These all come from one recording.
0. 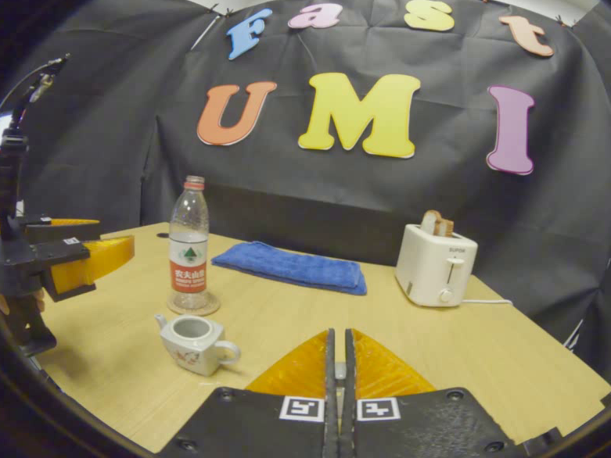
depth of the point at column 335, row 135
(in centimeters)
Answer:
74.0
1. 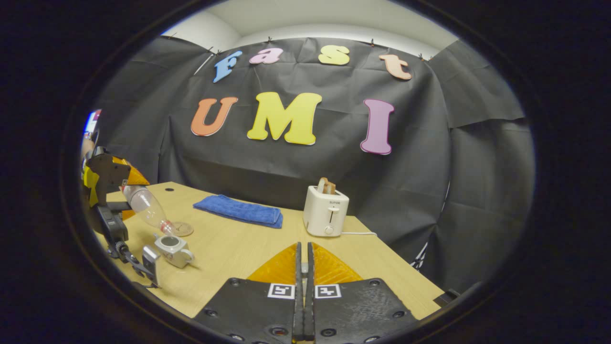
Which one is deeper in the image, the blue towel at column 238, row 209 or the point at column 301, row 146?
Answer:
point at column 301, row 146
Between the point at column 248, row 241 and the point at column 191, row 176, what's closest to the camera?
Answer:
point at column 248, row 241
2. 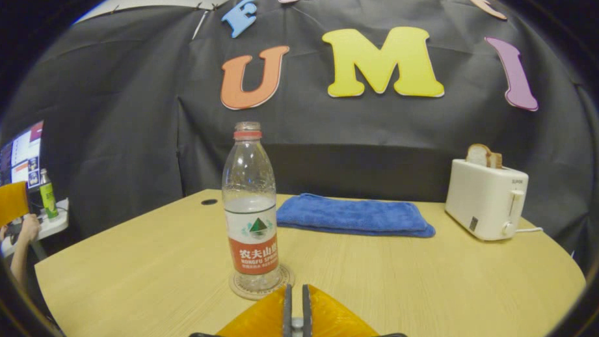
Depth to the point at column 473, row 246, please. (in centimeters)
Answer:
30.4
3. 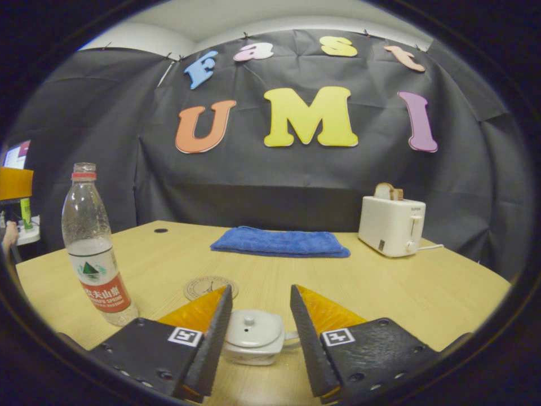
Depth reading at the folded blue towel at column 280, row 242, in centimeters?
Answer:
48.1
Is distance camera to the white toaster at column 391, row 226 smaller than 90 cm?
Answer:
Yes.
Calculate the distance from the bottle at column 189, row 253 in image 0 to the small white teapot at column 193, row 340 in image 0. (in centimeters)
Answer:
17.4
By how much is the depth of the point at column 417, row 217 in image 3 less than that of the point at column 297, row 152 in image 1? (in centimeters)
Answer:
34.7
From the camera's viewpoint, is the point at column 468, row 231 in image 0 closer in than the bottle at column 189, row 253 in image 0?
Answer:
No.
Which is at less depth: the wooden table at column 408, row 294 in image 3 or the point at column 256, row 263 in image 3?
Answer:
wooden table at column 408, row 294 in image 3
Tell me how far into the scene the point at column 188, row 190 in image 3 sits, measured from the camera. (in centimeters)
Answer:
79.4
